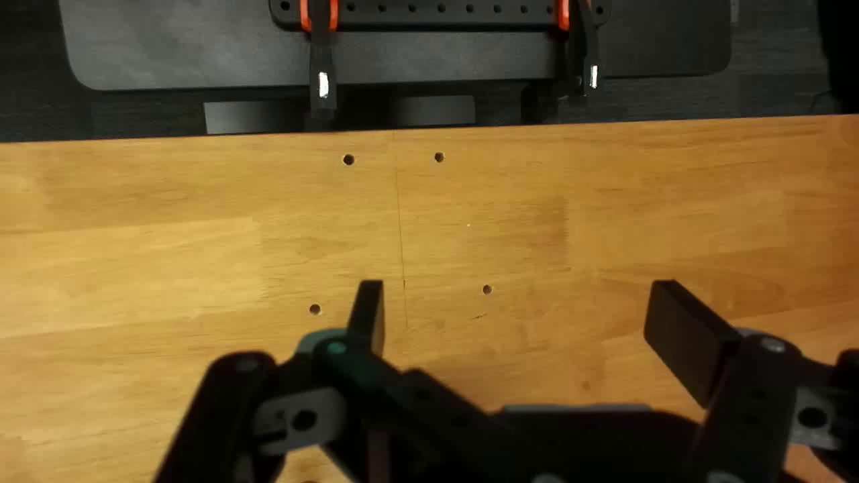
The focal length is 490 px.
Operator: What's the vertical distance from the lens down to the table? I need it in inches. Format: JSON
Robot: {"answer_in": 16.9}
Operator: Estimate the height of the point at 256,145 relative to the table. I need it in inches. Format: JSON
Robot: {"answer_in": 0.0}
